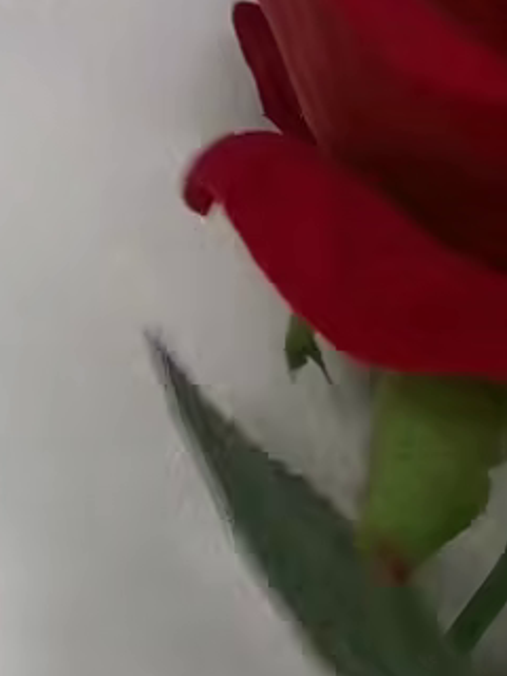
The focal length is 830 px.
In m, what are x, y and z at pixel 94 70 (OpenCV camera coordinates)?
(-0.020, -0.034, 0.116)

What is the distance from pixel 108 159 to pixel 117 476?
43 millimetres

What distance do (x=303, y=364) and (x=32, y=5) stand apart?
5.8cm

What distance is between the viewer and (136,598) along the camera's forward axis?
119 millimetres

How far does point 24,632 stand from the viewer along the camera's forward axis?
0.121 meters

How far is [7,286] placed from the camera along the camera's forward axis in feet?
0.390

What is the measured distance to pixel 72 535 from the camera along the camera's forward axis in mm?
120

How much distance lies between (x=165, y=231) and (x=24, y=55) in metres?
0.029

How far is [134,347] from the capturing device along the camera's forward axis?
0.385 ft

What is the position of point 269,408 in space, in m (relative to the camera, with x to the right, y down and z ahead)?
(0.002, 0.010, 0.116)

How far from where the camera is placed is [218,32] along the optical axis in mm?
114

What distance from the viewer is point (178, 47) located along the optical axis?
0.114 m

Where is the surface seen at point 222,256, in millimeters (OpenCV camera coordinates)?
(-4, -11, 116)

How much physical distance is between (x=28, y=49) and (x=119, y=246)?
27 millimetres

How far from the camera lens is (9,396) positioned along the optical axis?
0.120 metres

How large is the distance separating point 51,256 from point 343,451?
0.157 ft

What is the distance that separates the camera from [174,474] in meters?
0.118
